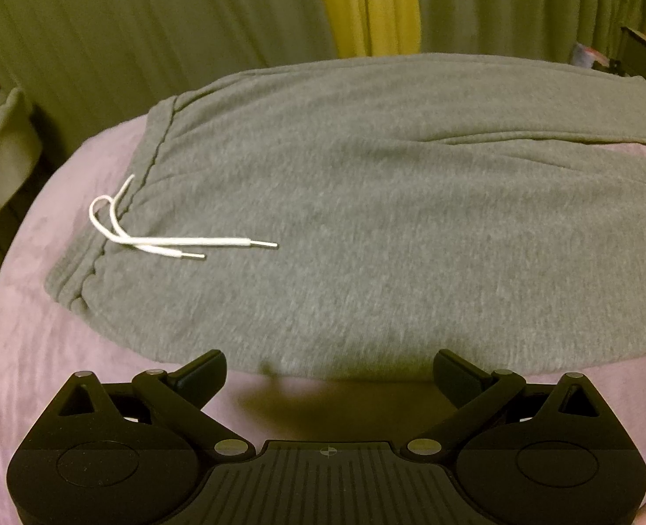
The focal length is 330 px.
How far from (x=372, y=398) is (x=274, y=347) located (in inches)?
2.80

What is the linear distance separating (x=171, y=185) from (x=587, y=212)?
1.316 ft

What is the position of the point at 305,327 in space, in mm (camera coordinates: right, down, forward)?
(-12, 43, 214)

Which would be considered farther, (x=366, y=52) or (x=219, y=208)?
(x=366, y=52)

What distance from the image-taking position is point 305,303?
0.222m

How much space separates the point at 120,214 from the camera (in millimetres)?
291

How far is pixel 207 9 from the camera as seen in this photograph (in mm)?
839

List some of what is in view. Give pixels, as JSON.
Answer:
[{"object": "pink bed", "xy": [41, 334]}]

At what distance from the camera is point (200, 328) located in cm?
22.3

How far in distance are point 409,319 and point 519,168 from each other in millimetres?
153

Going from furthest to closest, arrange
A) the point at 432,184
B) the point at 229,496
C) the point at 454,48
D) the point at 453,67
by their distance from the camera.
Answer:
the point at 454,48
the point at 453,67
the point at 432,184
the point at 229,496

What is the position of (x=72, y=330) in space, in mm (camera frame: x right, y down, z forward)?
(-250, 65, 254)

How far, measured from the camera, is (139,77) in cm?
99.1

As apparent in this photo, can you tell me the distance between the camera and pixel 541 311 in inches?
7.72

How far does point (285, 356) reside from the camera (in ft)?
0.678

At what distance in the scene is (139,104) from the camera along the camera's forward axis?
1092 millimetres

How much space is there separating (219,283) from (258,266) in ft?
0.105
